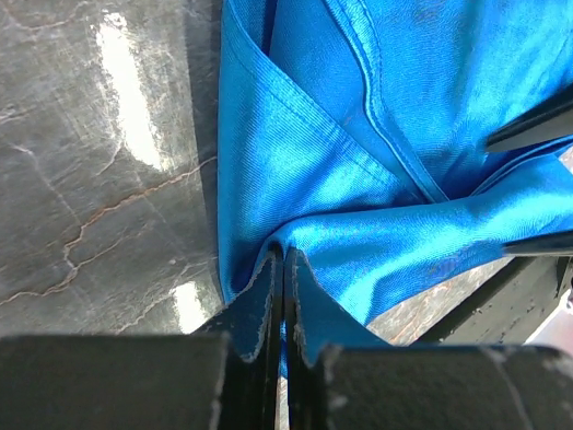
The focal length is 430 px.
How much more depth does the spot at (x=475, y=215) have than the spot at (x=116, y=175)? A rough figure will do.
Around 9 cm, I think.
the depth at the spot at (x=141, y=181)? A rough figure will do.
12 cm or so.
Tell me the distance from the camera to the spot at (x=144, y=297). A rough figure will do.
Roughly 13 cm from the viewpoint.
Which of these is closer to the viewer: the spot at (x=299, y=278) or the spot at (x=545, y=37)?
The spot at (x=299, y=278) is closer to the camera.
how far away is the spot at (x=127, y=329) from the camera in this shot
A rough figure will do.
About 13 cm.
What is the distance between the spot at (x=144, y=297) and the spot at (x=141, y=181), measured point to point? A rough figure will do.
Approximately 4 cm.
Measure the straight-line distance from the spot at (x=299, y=278) to the spot at (x=116, y=175). A rough figure will do.
roughly 5 cm
dist the spot at (x=545, y=37) to the spot at (x=127, y=329)? A rough figure will do.
I get 24 cm.
